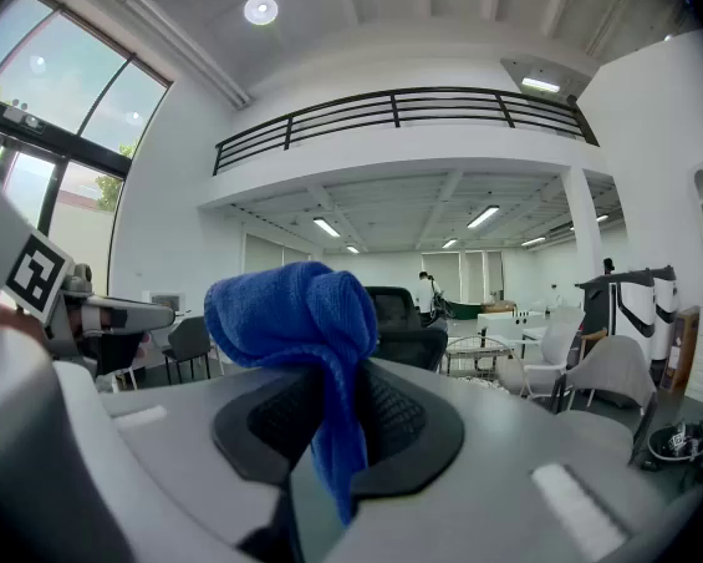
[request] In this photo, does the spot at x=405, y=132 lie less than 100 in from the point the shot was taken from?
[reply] Yes.
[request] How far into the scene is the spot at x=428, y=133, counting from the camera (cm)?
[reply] 161.3 cm.
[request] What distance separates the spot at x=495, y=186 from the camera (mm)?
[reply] 2396 mm.
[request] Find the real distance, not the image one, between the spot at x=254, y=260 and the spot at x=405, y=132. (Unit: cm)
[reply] 387.7 cm.
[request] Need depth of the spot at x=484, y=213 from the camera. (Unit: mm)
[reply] 2822 mm.
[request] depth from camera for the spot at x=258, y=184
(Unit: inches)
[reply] 82.7 in.
